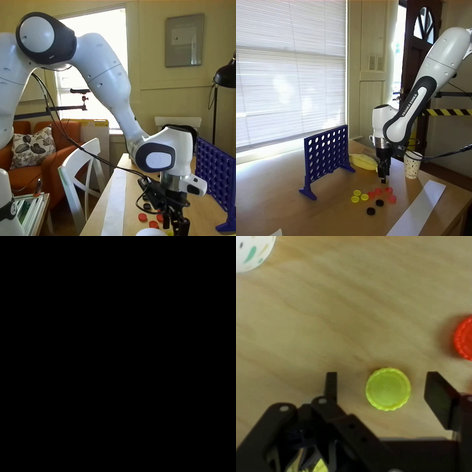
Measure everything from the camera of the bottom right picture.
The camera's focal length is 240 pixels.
> Estimate depth: the tabletop at column 275, row 334. Measure in centimetres. Round it.
17
> How far into the scene is the yellow disc at column 389, row 389, counting from the camera? Measure in centimetres. Round it.
17
> Is point column 239, row 373 more remote from the camera than point column 438, row 454? True or false?
true
> Between point column 246, row 249 and point column 373, row 377, which is nearer the lens?
point column 246, row 249
> How far is the yellow disc at column 389, row 389 away from the tabletop at column 275, row 334? Measure in centimetres. Round it.
9
